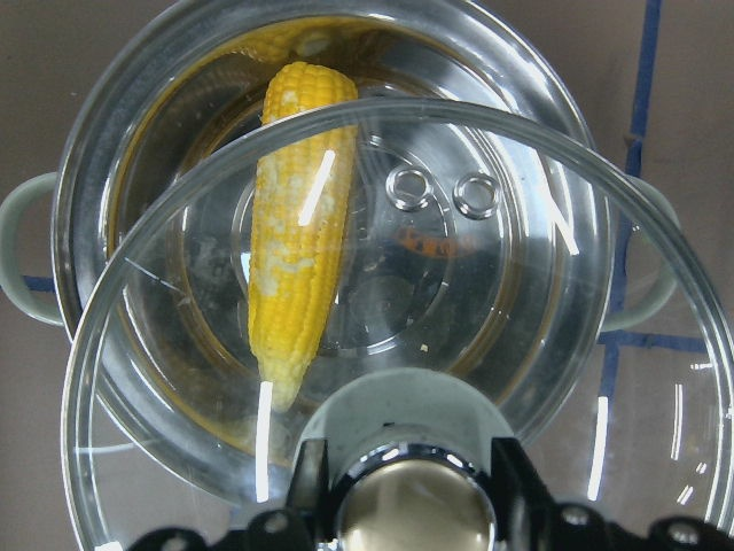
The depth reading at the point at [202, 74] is 0.239 metres.
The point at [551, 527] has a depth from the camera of 0.108 metres.
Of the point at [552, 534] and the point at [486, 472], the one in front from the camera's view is the point at [552, 534].
